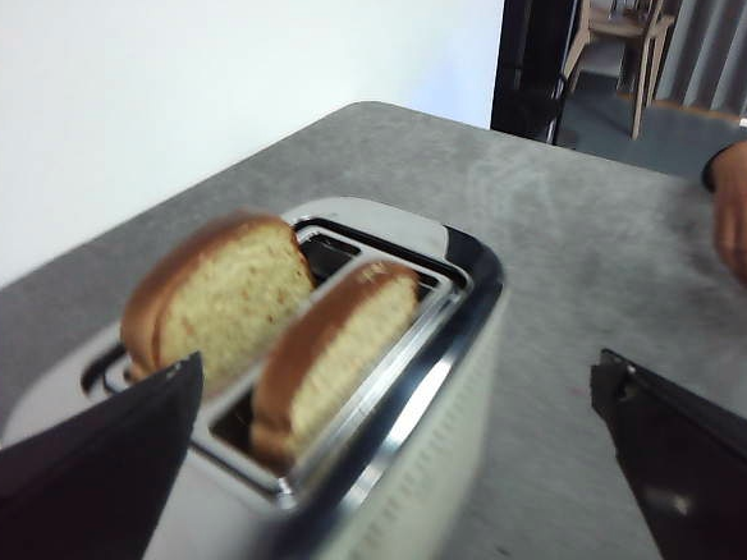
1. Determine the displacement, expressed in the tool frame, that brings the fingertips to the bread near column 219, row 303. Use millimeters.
Left: 88 mm, down: 50 mm and forward: 142 mm
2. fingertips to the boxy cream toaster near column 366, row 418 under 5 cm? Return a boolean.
False
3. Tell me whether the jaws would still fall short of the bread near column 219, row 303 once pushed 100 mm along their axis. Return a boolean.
True
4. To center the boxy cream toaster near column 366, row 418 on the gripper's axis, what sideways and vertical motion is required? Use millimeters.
Left: 15 mm and down: 82 mm
